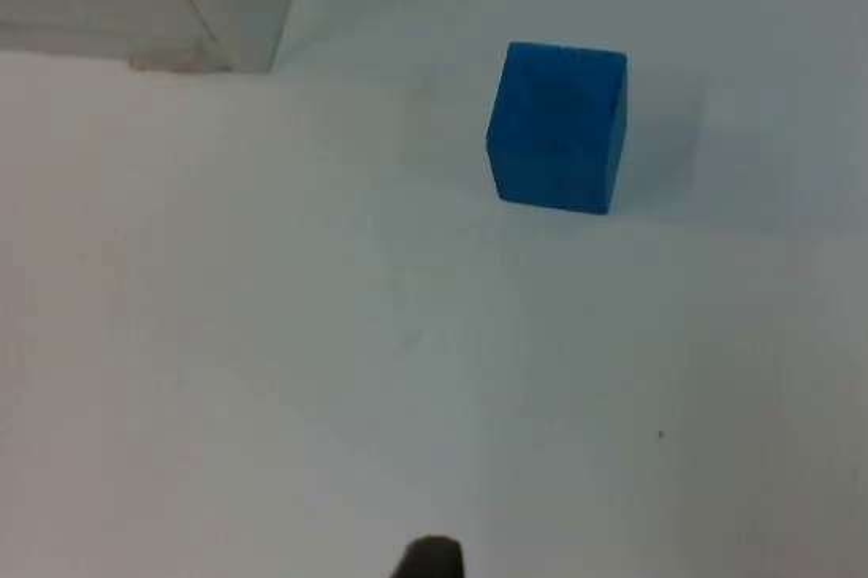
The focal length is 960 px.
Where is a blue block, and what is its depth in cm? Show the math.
Location: (558, 125)
Edges: (545, 206), (568, 48)
Size in pixels = sqrt((568 - 545)**2 + (206 - 48)**2) = 160 px
Real size ~ 6.7 cm
Distance = focal length * real size / size in pixels = 960 * 6.7 / 160 = 40.2 cm
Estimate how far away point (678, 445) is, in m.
0.384
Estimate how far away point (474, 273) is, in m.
0.420
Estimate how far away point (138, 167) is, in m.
0.459
